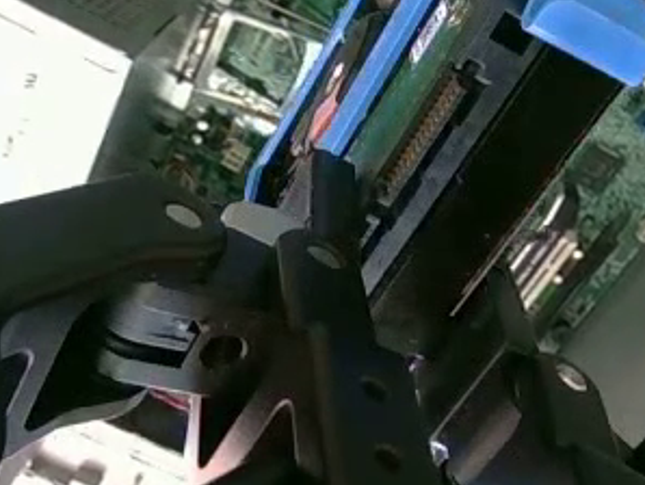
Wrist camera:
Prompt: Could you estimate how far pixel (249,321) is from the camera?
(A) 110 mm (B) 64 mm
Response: (A) 110 mm

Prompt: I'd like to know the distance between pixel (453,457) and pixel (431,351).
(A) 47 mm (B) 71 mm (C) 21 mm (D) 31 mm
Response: (C) 21 mm

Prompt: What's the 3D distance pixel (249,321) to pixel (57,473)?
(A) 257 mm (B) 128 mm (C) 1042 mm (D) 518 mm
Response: (D) 518 mm

